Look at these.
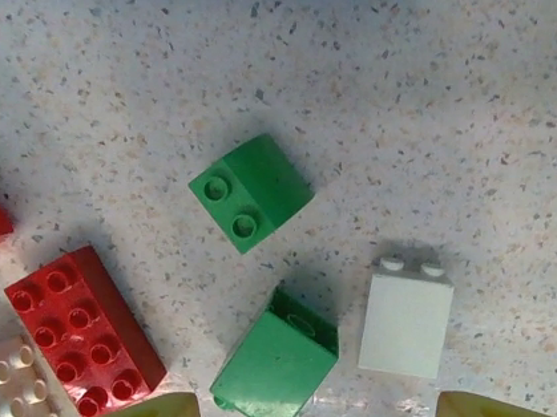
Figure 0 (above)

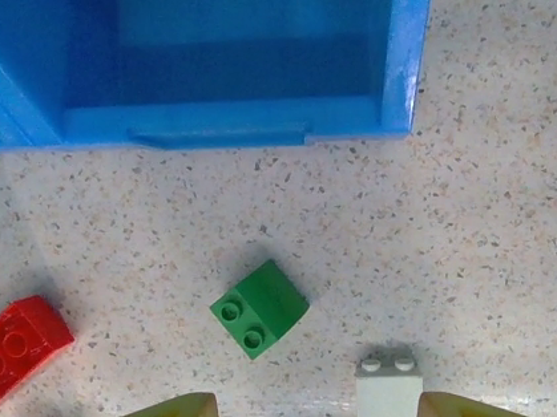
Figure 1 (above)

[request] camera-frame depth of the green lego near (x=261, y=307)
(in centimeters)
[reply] 23.7 centimeters
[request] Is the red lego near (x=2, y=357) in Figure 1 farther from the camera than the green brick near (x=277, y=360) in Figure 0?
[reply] yes
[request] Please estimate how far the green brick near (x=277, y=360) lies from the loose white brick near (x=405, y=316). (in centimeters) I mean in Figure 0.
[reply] 5.1 centimeters
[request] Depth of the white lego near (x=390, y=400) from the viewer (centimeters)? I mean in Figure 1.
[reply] 24.5 centimeters
